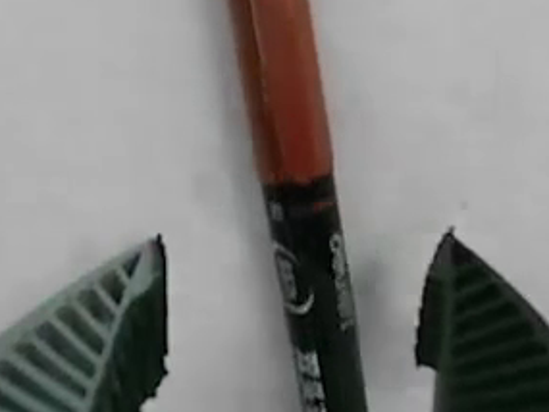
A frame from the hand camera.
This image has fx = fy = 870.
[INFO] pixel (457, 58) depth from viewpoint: 5 in
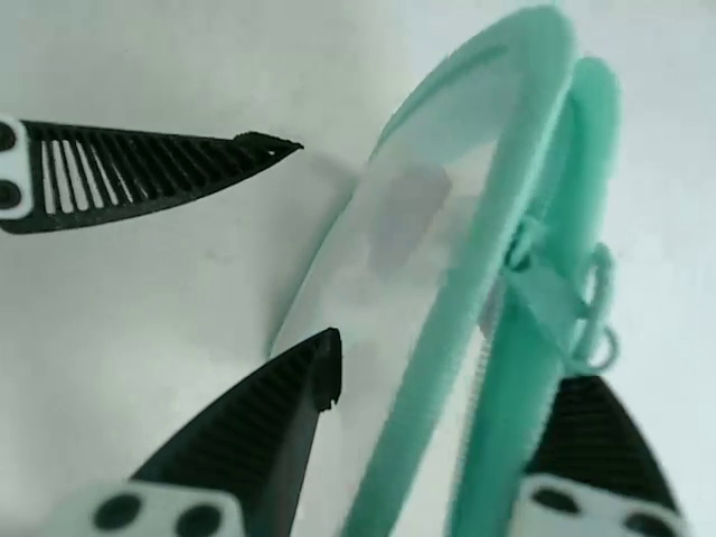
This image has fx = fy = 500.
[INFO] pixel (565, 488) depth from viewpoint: 3 in
